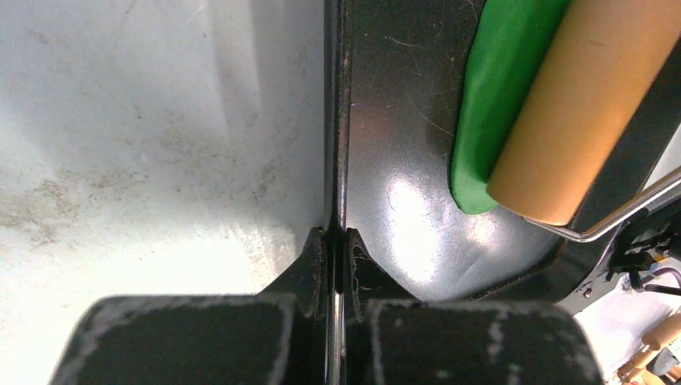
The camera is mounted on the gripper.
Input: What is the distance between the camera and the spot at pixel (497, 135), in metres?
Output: 0.168
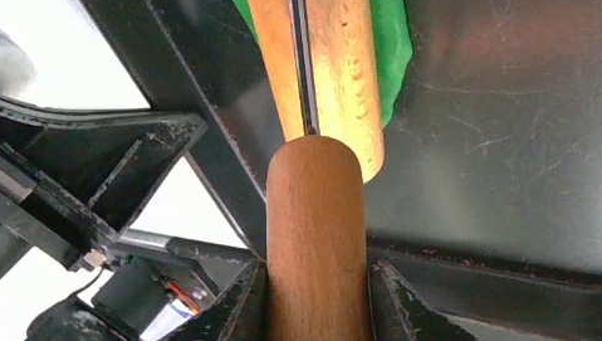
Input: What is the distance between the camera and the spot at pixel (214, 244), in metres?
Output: 0.456
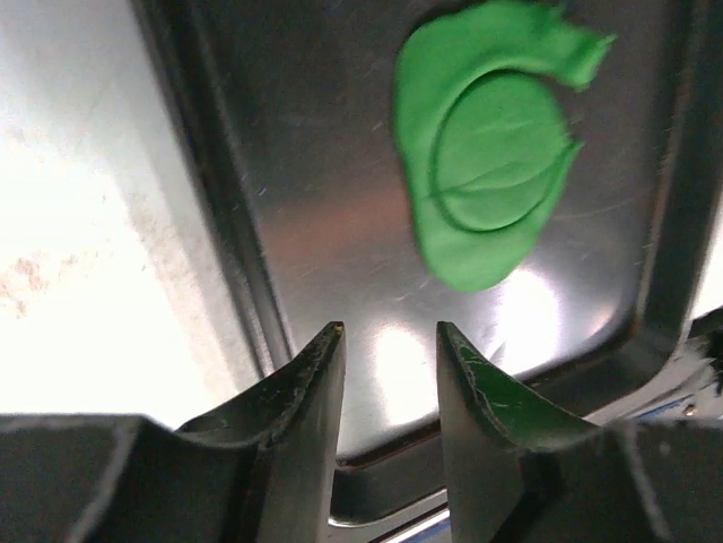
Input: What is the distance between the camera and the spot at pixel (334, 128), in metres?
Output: 0.173
